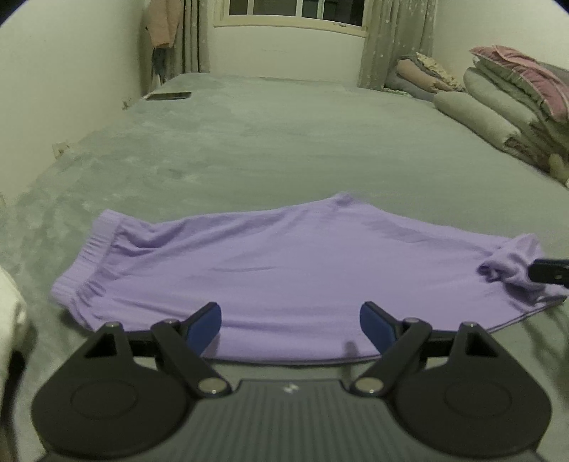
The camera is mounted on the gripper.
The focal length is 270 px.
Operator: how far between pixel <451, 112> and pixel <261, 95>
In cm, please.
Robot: 95.9 cm
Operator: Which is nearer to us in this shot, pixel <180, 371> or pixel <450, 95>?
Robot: Pixel <180, 371>
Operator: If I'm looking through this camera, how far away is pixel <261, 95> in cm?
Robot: 78.9 cm
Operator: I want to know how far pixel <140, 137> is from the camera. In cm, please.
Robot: 43.5 cm
